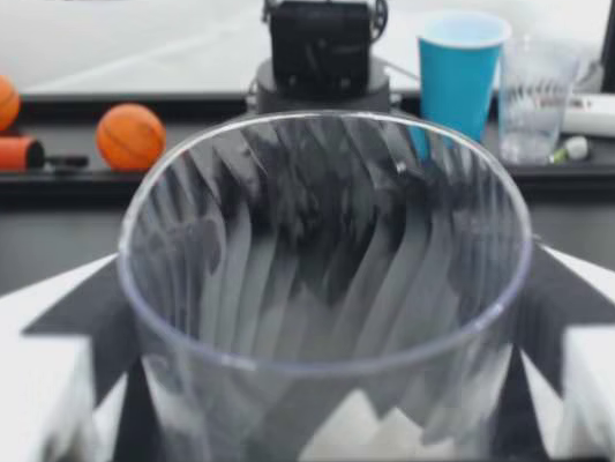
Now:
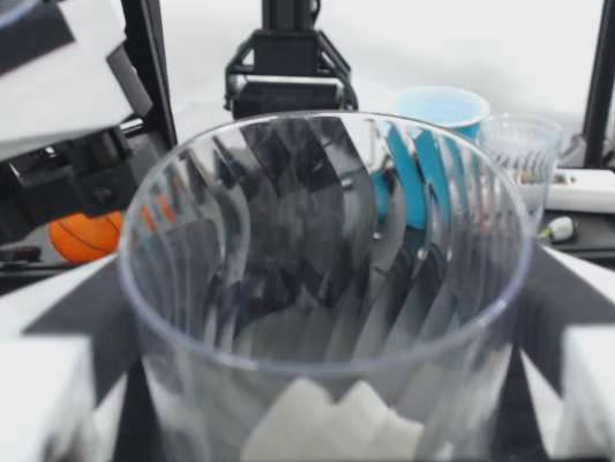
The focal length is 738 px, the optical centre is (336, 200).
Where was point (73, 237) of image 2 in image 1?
[120, 146]
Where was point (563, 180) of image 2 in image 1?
[580, 104]
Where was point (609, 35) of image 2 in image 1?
out of view
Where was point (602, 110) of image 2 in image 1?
out of view
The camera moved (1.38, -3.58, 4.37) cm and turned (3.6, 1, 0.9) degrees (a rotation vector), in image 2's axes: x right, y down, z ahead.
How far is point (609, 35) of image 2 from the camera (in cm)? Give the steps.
In image 1: out of view, so can't triangulate
Estimated depth ≈ 71.8 cm
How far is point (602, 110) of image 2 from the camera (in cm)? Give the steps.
In image 1: out of view, so can't triangulate
Estimated depth ≈ 75.2 cm
